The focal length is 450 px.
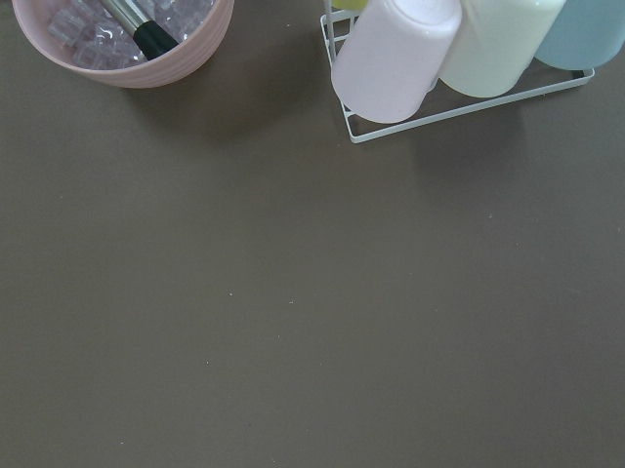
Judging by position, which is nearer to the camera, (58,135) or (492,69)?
(492,69)

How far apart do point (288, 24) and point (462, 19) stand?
214 mm

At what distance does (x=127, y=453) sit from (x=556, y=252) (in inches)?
16.83

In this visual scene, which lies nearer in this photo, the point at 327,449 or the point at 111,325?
the point at 327,449

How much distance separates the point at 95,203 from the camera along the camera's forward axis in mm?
453

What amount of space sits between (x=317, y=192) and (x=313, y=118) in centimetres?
7.4

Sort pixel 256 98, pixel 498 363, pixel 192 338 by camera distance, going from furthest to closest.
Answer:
pixel 256 98, pixel 192 338, pixel 498 363

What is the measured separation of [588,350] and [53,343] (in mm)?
488

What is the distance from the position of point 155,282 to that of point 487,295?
1.008ft

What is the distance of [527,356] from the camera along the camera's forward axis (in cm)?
39.1

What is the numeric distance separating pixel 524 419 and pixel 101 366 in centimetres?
38.4

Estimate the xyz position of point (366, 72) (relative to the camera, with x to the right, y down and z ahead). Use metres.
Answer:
(0.037, -0.112, 0.310)

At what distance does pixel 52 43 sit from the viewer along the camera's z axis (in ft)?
1.36

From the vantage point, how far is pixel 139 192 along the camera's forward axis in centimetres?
45.0

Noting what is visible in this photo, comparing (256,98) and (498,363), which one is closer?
(498,363)

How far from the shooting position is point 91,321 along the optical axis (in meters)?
0.44

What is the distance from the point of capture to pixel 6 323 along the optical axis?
445 mm

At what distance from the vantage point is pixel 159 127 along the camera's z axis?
18.01 inches

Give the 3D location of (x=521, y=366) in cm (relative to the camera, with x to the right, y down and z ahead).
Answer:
(18.0, 11.2, 39.1)

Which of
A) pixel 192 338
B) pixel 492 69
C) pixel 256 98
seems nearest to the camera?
pixel 492 69

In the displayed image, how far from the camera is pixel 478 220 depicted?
1.352ft

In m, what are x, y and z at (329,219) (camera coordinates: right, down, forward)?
(0.016, -0.016, 0.426)

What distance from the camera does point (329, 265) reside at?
0.42m
